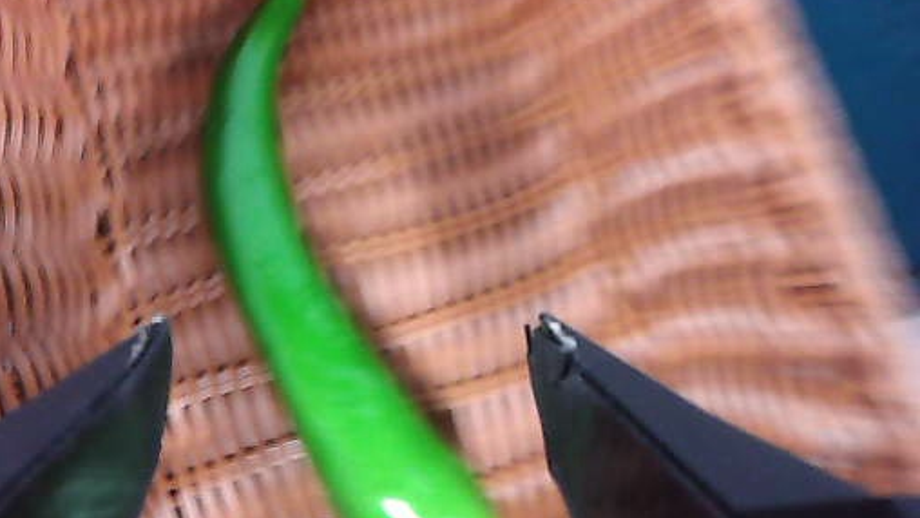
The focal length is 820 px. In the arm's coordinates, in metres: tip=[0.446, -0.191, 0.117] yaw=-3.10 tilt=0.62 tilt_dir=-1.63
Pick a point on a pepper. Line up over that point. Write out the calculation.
Pepper: at (321, 341)
Going straight down, the gripper lands at: (335, 361)
Error right in the image ~ -0.003 m
Error up in the image ~ 0.005 m
Image right, in the arm's axes = (cos(yaw), sin(yaw)) = (cos(-3.10), sin(-3.10)) = (-0.999, -0.042)
Image up, in the arm's axes = (-sin(yaw), cos(yaw)) = (0.042, -0.999)
Move = error right * image right + error up * image up = -0.003 * (-0.999, -0.042) + 0.005 * (0.042, -0.999) = (0.003, -0.005) m
New position = tip + move = (0.446, -0.191) + (0.003, -0.005) = (0.449, -0.196) m
Distance to move = sqrt(0.003**2 + (-0.005)**2) = 0.006 m
Lined up to begin with (within 0.02 m)? 0.006 < 0.02, so yes
